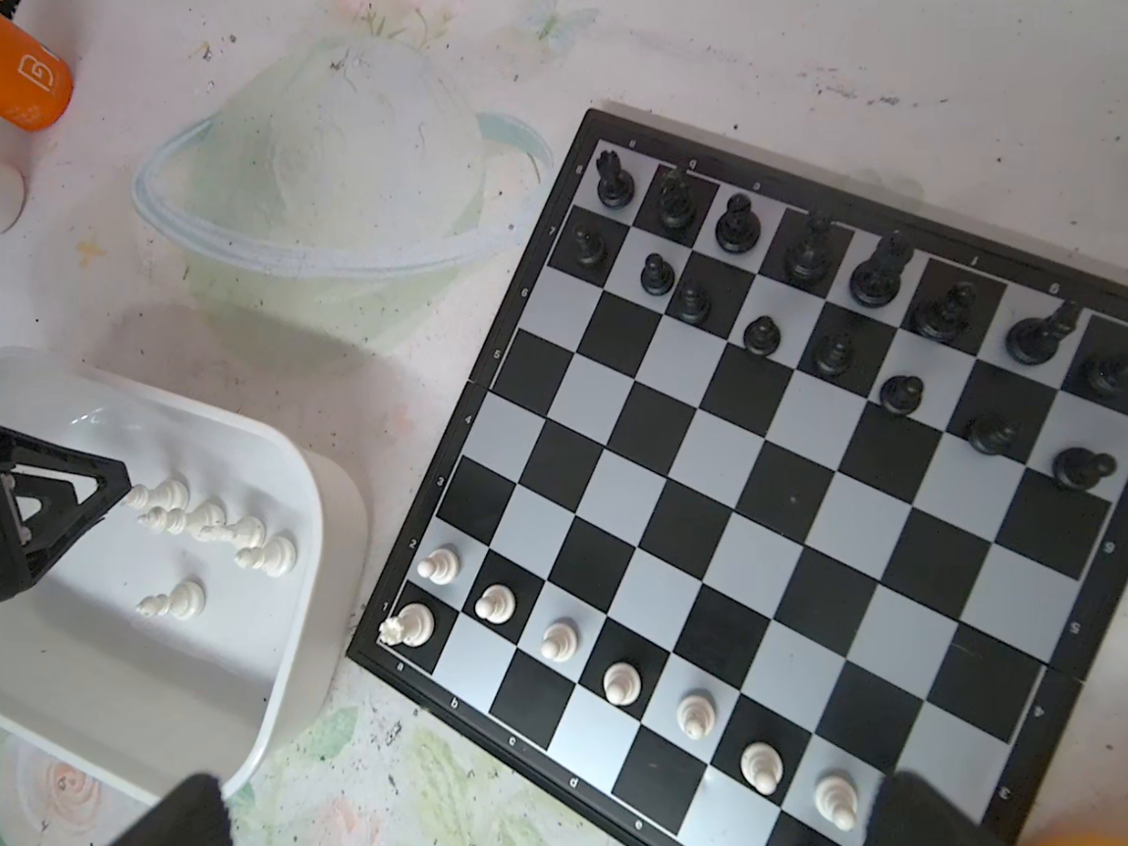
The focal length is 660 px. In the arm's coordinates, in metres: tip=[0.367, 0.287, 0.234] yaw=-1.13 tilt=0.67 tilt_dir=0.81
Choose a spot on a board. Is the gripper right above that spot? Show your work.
Board: at (779, 544)
Going straight down, the gripper lands at: (670, 624)
Offset right in the image ~ 0.048 m
Offset up in the image ~ 0.033 m
Image right, in the arm's axes = (cos(yaw), sin(yaw)) = (cos(-1.13), sin(-1.13)) = (0.427, -0.904)
Image up, in the arm's axes = (-sin(yaw), cos(yaw)) = (0.904, 0.427)
Move = offset right * image right + offset up * image up = 0.048 * (0.427, -0.904) + 0.033 * (0.904, 0.427) = (0.050, -0.029) m
Goal = tip + move = (0.367, 0.287) + (0.050, -0.029) = (0.417, 0.258) m
Length of the move = sqrt(0.050**2 + (-0.029)**2) = 0.058 m
Lined up (within 0.02 m)? 0.058 >= 0.02, so no
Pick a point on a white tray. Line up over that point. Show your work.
White tray: at (158, 700)
Going straight down, the gripper lands at: (670, 624)
Offset right in the image ~ -0.281 m
Offset up in the image ~ -0.044 m
Image right, in the arm's axes = (cos(yaw), sin(yaw)) = (cos(-1.13), sin(-1.13)) = (0.427, -0.904)
Image up, in the arm's axes = (-sin(yaw), cos(yaw)) = (0.904, 0.427)
Move = offset right * image right + offset up * image up = -0.281 * (0.427, -0.904) + (-0.044) * (0.904, 0.427) = (-0.160, 0.235) m
Goal = tip + move = (0.367, 0.287) + (-0.160, 0.235) = (0.207, 0.522) m
Length of the move = sqrt((-0.160)**2 + 0.235**2) = 0.284 m
Already lined up (within 0.02 m)? 0.284 >= 0.02, so no
